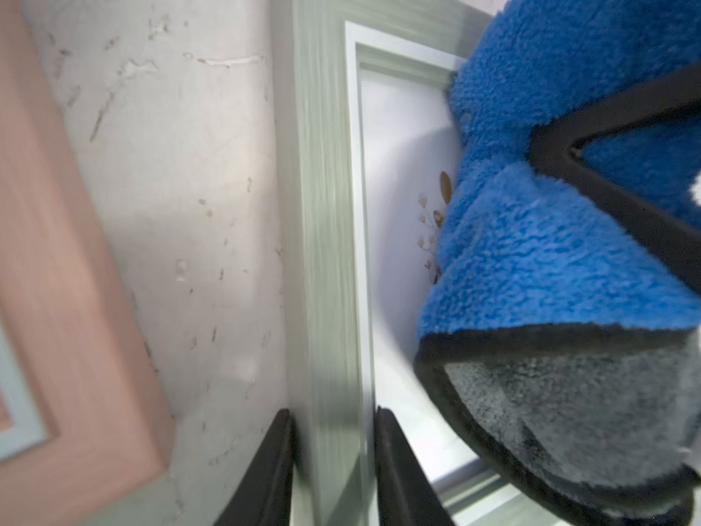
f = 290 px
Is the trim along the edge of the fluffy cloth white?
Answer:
No, the trim along its edge is black.
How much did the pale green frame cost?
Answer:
I can't tell from the photo.
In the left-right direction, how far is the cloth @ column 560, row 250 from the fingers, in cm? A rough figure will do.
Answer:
6 right
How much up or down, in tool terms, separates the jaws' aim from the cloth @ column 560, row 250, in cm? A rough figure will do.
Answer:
6 up
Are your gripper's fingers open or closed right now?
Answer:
They are open, with a gap between the two dark tips.
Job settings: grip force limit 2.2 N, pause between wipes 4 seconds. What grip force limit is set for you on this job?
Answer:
2.2 N
